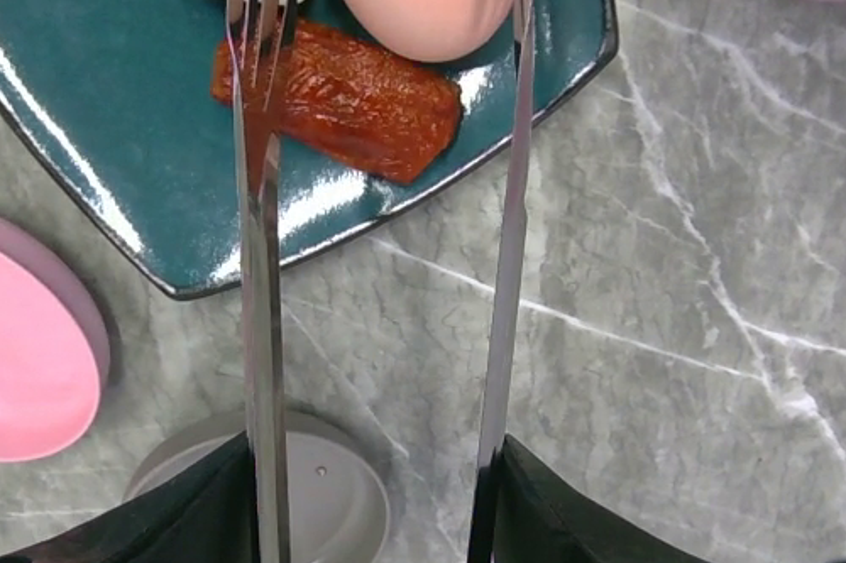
Input: In the left-right direction, how far is the teal plate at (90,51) from the fingers (centimeters)?
Output: 9.1 to the left
Input: How far must the end effector move forward until its tips are level with the teal plate (centimeters)? Leave out the unit.
Output: 12.2
